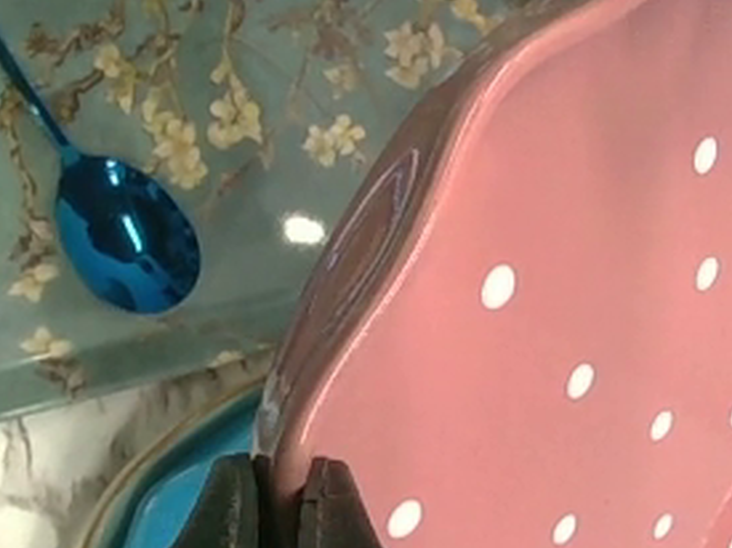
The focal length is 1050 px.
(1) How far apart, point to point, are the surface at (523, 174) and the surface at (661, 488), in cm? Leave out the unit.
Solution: 9
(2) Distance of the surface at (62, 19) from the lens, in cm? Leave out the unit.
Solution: 33
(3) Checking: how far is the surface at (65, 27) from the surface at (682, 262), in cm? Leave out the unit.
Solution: 22
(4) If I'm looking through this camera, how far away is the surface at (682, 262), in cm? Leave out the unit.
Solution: 19
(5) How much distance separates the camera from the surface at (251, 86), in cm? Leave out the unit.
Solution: 36
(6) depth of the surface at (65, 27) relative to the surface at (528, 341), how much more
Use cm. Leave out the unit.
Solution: 15
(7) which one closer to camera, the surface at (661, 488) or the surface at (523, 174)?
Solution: surface at (523, 174)
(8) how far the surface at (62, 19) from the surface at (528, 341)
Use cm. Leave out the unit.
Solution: 22
